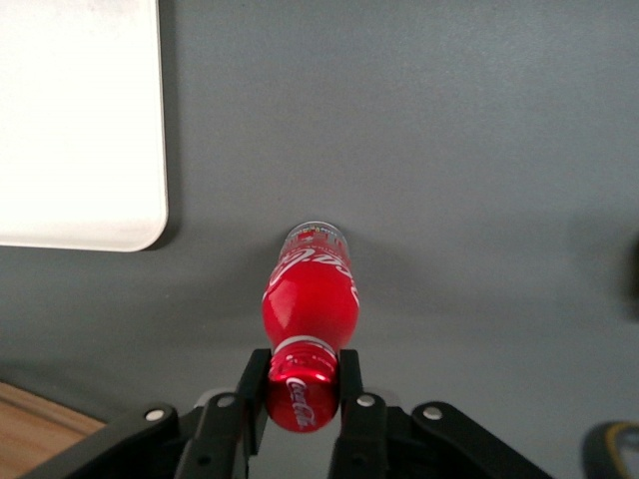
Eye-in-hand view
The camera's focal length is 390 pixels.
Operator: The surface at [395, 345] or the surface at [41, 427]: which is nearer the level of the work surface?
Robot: the surface at [395, 345]
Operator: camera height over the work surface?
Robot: roughly 29.1cm
